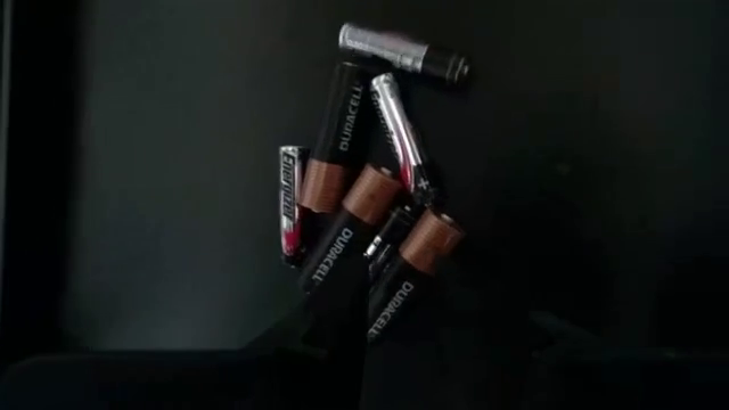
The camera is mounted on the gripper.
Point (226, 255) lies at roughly 159 millimeters from the camera.
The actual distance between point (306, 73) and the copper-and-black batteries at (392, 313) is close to 93 millimeters.
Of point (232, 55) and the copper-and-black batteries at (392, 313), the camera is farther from point (232, 55).
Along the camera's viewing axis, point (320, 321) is 66 millimeters out.
